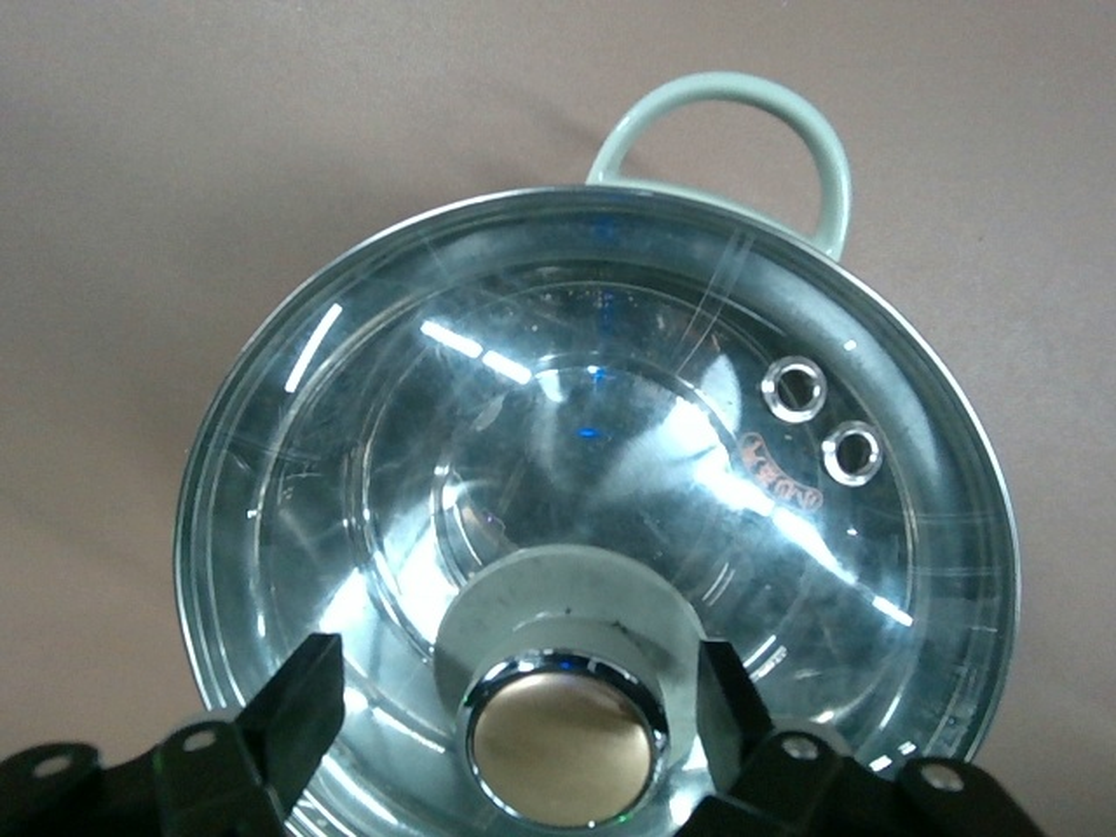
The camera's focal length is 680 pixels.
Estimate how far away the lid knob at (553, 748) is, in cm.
13.9
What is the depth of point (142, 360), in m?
0.329
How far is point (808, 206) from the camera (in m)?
0.292
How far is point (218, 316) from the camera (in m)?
0.322
